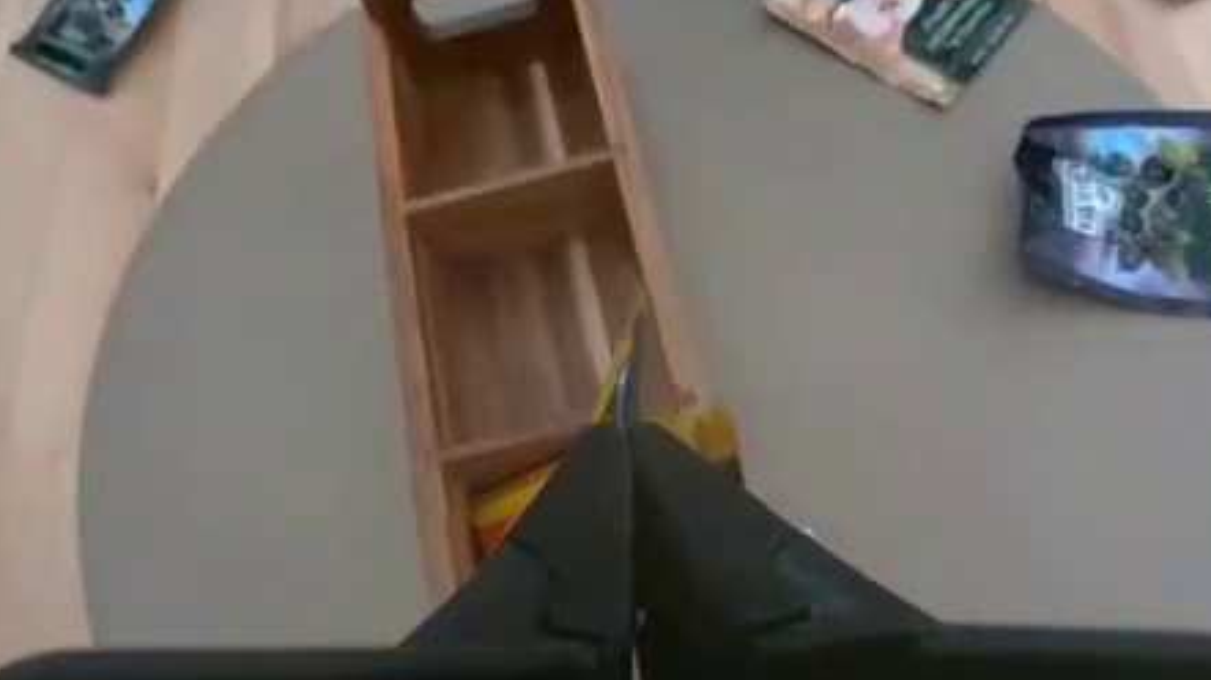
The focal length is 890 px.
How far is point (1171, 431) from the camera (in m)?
0.24
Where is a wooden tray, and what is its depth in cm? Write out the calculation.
Position in the image: (521, 220)
Edges: (390, 272), (658, 231)
Apparent size = √((658 - 390)² + (272 - 231)²) = 271 px
Real size ≈ 7.7 cm
Depth = focal length × real size / apparent size = 890 × 7.7 / 271 = 25.3 cm
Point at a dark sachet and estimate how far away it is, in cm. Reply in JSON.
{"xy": [1154, 185], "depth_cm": 26.3}
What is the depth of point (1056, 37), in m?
0.30
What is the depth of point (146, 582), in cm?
28.1
